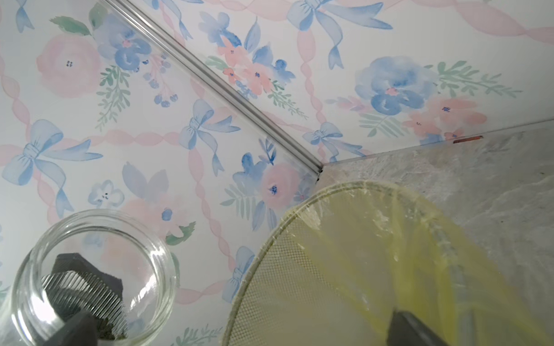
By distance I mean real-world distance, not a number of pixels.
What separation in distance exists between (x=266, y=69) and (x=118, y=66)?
1.228 feet

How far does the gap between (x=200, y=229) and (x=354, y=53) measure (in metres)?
0.54

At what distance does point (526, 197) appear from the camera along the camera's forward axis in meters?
0.48

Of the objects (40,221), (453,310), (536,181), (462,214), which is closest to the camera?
(453,310)

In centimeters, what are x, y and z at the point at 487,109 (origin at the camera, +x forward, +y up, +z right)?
(56.7, 10.7, 36.5)

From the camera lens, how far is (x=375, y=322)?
403 millimetres

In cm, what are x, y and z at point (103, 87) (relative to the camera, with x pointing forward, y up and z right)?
(70.2, 19.7, -42.6)

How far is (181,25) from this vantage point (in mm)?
733

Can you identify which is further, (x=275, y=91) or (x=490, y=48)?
(x=275, y=91)

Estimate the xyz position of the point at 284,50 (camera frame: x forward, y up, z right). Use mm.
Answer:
(661, 252, 11)

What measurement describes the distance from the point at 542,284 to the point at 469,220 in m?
0.13

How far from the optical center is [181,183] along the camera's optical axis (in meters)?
0.79

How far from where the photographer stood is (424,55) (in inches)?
20.97

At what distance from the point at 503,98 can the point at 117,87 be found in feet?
2.62

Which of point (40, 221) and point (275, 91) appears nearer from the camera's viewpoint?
point (40, 221)

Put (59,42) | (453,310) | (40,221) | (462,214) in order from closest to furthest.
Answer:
(453,310) → (462,214) → (40,221) → (59,42)

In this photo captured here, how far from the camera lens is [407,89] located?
606 millimetres

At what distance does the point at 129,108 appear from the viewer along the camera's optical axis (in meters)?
0.73

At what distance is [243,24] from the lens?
2.127 feet

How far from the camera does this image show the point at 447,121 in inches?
24.73

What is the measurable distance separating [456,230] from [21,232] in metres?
0.75

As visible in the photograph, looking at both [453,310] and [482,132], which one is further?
[482,132]

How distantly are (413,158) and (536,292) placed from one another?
12.95 inches
